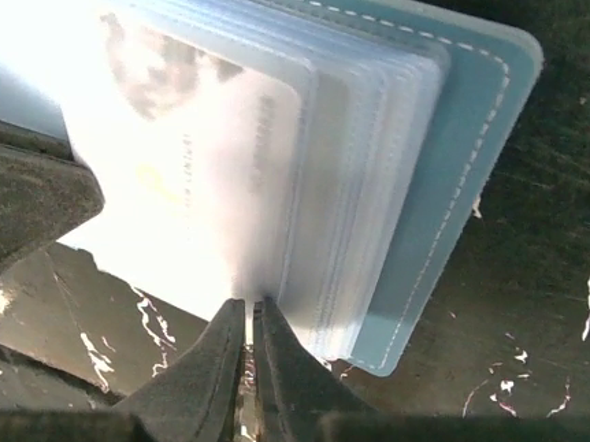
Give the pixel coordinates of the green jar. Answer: no green jar in view
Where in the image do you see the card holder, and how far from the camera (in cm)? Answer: (474, 104), 10cm
